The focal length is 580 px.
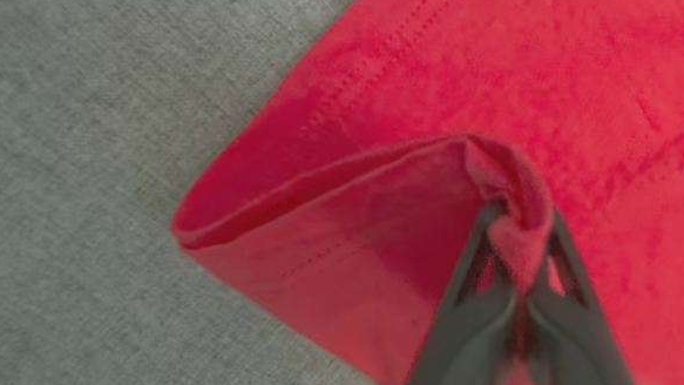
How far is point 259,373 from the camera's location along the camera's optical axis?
6.56 inches

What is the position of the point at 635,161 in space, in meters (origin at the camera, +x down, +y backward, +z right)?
(-0.011, -0.181, 0.100)

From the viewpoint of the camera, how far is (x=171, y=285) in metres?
0.157

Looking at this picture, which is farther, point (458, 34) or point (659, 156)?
point (659, 156)

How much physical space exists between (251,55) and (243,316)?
6.7 centimetres

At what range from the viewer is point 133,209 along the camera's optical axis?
0.495ft

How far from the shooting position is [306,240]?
15.4 cm

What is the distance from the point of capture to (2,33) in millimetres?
139

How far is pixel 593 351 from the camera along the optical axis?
0.231ft

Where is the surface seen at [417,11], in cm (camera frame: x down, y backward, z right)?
(-4.8, -15.3, 2.0)

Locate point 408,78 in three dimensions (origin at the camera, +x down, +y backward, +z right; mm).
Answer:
(-31, -158, 18)

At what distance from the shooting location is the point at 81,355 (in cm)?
15.7

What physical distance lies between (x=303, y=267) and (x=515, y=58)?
8.5 cm

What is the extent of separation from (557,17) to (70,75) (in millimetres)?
127

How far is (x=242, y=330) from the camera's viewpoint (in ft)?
0.534

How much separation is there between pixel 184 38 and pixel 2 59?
0.035m

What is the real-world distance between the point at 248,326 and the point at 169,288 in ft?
0.072

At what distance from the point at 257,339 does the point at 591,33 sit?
0.442 ft

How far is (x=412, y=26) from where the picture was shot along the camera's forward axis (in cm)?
15.3

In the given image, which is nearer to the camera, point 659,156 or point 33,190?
point 33,190
